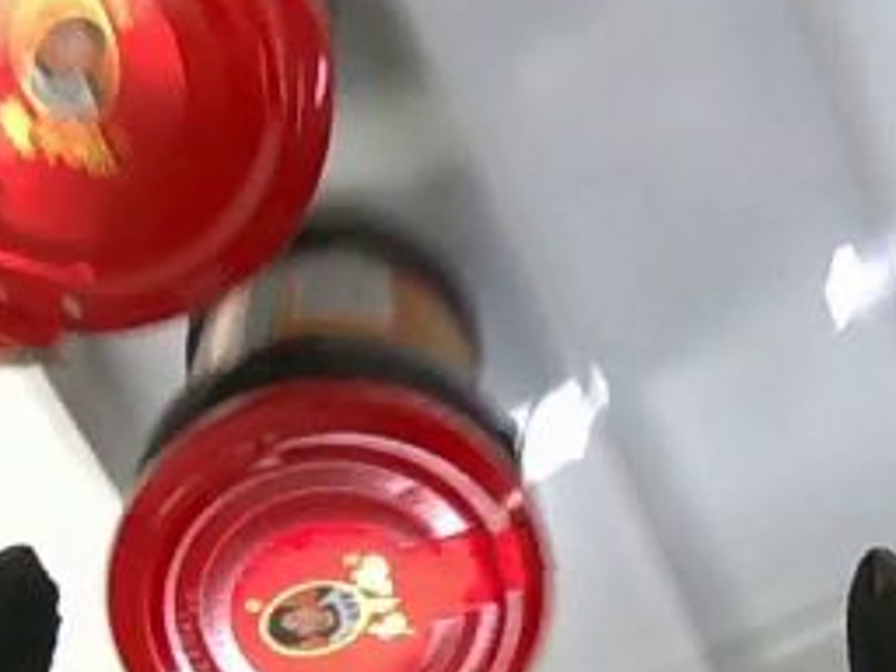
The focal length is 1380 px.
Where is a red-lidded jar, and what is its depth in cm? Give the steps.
Pixel: (330, 575)
Opposite edges: (151, 442), (547, 580)
Size in the image = sqrt((547 - 151)^2 + (580 - 442)^2) = 419 px
True size: about 6.2 cm
Depth = focal length * true size / size in the image = 1380 * 6.2 / 419 = 20.4 cm
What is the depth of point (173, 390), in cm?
33.3
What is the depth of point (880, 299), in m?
0.342
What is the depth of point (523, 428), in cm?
34.4
